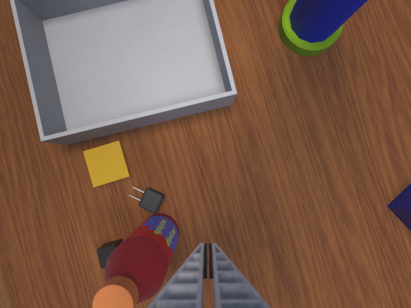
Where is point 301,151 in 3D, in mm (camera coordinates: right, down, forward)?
(143, -3, 336)

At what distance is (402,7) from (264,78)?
240 mm

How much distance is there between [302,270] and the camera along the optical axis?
32.9 cm

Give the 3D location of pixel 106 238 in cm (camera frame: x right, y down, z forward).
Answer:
(-14.7, 12.5, 33.2)

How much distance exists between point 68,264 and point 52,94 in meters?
0.249

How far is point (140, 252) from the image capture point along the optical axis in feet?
0.672

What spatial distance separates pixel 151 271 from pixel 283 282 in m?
0.225

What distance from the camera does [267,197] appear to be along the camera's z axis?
333 millimetres

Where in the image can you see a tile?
[107, 164]

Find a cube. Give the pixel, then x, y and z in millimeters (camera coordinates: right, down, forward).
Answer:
(107, 252), at (-134, 133, 305)

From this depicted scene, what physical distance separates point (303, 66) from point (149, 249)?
32.8 cm

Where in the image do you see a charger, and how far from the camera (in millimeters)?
(149,200), 318 millimeters

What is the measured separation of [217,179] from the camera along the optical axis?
0.334 m

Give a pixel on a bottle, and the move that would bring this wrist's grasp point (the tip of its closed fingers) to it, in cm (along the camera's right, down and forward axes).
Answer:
(138, 264), offset (-6.0, 2.8, 3.4)

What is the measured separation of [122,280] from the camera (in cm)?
17.1

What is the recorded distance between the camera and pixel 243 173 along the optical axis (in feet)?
1.098

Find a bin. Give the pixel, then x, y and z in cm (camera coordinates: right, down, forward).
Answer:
(120, 63), at (-12.9, -13.6, 33.8)

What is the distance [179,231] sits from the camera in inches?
12.84

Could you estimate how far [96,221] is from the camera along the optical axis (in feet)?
1.091
